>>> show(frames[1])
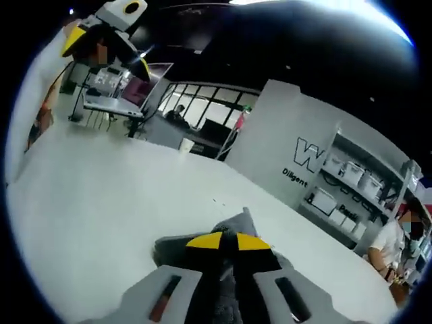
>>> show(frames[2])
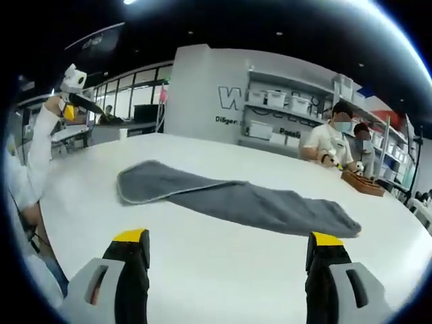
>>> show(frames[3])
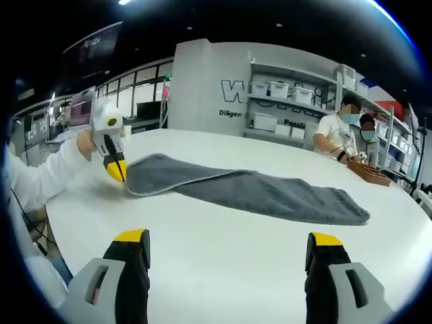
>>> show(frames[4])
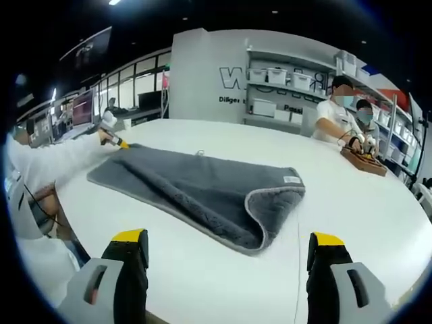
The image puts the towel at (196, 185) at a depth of 34.1 cm.
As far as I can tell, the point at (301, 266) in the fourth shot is 17.0 cm from the camera.
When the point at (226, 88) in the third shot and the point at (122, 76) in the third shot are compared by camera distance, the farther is the point at (122, 76) in the third shot.
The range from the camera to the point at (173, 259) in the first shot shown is 16.4 cm.
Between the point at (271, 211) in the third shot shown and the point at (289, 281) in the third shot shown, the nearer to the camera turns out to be the point at (289, 281) in the third shot shown.
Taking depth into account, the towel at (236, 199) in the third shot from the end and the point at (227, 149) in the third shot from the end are 64.1 cm apart.
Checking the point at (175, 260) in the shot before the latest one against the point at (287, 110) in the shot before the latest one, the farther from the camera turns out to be the point at (287, 110) in the shot before the latest one.
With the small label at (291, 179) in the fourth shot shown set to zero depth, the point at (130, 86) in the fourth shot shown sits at 308.5 cm.
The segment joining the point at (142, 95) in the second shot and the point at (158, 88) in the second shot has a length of 68.6 cm.
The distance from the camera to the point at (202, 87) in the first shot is 463.1 cm.
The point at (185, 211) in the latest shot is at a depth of 27.6 cm.
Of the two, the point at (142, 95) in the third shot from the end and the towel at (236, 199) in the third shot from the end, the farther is the point at (142, 95) in the third shot from the end.
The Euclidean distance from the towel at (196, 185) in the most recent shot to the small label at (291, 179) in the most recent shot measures 26.8 cm.
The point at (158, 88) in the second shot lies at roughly 330.2 cm from the camera.
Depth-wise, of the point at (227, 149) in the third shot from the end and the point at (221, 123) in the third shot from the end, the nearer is the point at (227, 149) in the third shot from the end.
